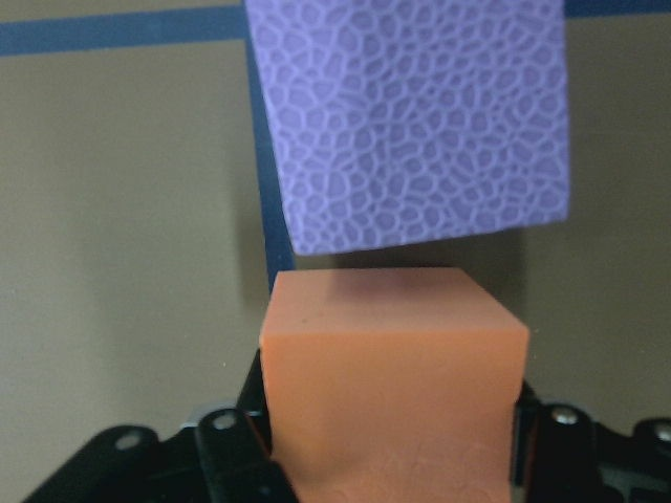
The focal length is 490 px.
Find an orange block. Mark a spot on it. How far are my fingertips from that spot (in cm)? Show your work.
Where the fingertips would meet: pixel (379, 369), depth ≈ 15.9 cm
Orange block: pixel (394, 366), depth ≈ 11.5 cm
Ahead = object depth - fingertip depth = 11.5 - 15.9 = -4.4 cm
Right of the fingertips ≈ 0.0 cm
Down from the fingertips ≈ -1.1 cm
Total distance = √(ahead² + right² + down²) = √((-4.4)² + 0.0² + (-1.1)²) = 4.5 cm
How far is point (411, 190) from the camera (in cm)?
10.0
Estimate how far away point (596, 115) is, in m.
0.155
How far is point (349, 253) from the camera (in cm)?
17.1
